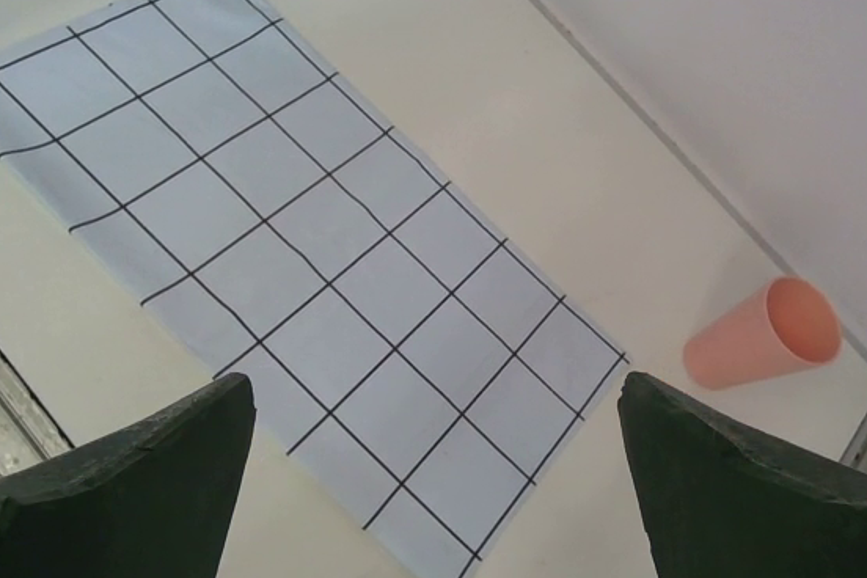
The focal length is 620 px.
Prompt: What's the lateral misalignment of the gridded cloth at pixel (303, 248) relative to the jaws, in centimetres? Just the number. Positive means right.
Response: -12.2

Prompt: how far do I still have to push forward to be even with the gridded cloth
Answer in centimetres. Just the number.
Response: 31.4

